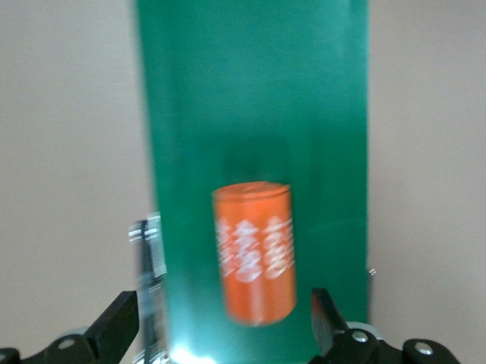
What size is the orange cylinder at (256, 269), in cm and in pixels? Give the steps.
Real size: about 9.6 cm
Edge pixels: (250, 182), (260, 324)
Size in the image = sqrt((260 - 250)^2 + (324 - 182)^2) = 142 px
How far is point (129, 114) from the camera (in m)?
0.26
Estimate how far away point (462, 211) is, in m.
0.28
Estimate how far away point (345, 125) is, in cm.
19.7
